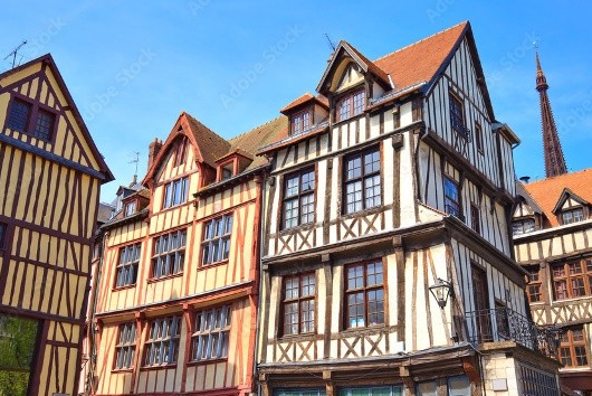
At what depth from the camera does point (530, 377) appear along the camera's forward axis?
11.1 meters

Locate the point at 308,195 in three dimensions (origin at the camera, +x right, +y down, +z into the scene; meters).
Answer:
(0.31, -0.07, 14.67)

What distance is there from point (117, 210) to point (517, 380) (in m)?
15.6

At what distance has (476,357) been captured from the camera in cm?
1082

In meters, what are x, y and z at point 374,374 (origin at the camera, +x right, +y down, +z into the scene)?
(1.56, 3.49, 11.99)

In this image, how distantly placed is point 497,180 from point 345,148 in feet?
15.5

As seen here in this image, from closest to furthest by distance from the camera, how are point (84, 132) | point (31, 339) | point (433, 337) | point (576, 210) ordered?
point (433, 337) < point (31, 339) < point (84, 132) < point (576, 210)

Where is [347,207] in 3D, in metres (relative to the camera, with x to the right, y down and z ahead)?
(1.18, 0.22, 13.80)

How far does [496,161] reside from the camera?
54.5ft

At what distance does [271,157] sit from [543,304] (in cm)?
1053

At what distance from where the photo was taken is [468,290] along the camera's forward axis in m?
12.2

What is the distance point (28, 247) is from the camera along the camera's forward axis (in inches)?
571

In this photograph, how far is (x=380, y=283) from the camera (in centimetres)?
1262

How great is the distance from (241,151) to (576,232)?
11.3 m

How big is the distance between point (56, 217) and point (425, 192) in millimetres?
9142

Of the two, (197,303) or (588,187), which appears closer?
(197,303)

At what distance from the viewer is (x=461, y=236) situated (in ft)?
40.6

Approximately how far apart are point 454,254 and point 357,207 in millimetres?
2570

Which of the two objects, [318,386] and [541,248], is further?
[541,248]

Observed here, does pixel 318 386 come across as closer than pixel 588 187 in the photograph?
Yes

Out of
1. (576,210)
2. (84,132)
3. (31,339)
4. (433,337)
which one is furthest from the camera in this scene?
(576,210)

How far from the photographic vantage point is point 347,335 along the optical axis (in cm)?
1255

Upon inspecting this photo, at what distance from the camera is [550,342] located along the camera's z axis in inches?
537
